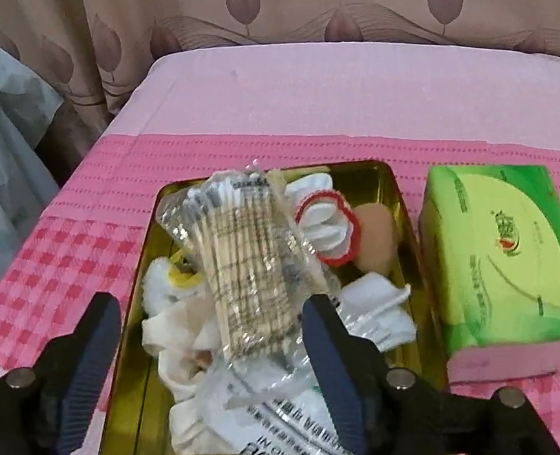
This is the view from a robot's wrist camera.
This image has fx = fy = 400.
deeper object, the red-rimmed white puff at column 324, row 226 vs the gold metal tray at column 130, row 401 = the red-rimmed white puff
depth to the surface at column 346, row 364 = 3.5 inches
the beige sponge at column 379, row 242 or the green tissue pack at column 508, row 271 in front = the green tissue pack
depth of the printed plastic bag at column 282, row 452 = 6.8 inches
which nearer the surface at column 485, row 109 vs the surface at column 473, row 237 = the surface at column 473, row 237
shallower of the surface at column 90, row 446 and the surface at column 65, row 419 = the surface at column 65, row 419
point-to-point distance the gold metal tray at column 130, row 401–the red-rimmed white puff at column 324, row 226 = 6.2 inches
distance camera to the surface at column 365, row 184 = 11.7 inches
